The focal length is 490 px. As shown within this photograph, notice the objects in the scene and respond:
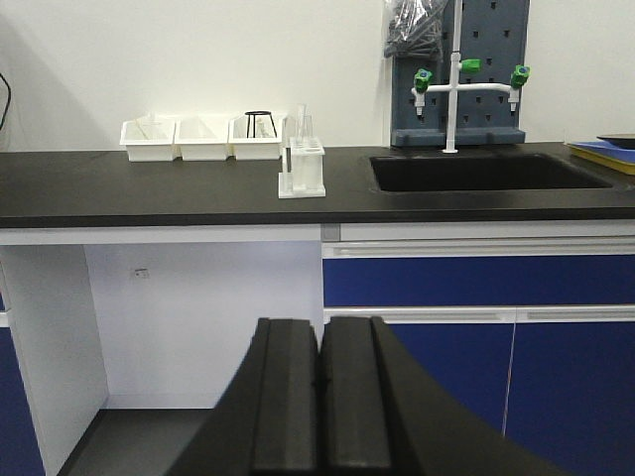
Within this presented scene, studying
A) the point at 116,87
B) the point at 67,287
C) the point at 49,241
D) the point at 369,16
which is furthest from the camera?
the point at 116,87

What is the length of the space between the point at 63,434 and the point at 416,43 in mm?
1456

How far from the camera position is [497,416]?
3.544 ft

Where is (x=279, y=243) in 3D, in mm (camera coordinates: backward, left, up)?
(-1317, 103, -56)

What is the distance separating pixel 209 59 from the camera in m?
1.584

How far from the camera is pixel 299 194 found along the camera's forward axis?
1.038 meters

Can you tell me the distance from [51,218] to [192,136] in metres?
0.662

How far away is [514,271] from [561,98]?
0.872 meters

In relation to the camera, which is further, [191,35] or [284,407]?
[191,35]

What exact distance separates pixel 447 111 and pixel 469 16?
30.2cm

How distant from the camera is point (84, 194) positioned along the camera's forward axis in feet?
3.677

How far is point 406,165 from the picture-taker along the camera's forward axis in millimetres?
1438

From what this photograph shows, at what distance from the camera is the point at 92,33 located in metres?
1.574

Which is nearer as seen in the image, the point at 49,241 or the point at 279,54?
the point at 49,241

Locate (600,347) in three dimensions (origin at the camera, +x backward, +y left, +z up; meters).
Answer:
(-1.014, -0.576, -0.255)

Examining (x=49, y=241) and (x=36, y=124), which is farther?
(x=36, y=124)

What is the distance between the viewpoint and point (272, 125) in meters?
1.537

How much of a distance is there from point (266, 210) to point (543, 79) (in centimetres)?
110.3

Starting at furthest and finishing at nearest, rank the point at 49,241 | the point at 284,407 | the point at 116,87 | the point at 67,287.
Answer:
the point at 116,87 > the point at 67,287 > the point at 49,241 > the point at 284,407

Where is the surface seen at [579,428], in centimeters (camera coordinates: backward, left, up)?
(-107.8, -56.8, -44.8)

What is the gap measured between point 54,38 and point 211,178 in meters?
0.827

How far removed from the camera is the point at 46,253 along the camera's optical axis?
1175 millimetres

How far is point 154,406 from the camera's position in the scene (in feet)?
4.918
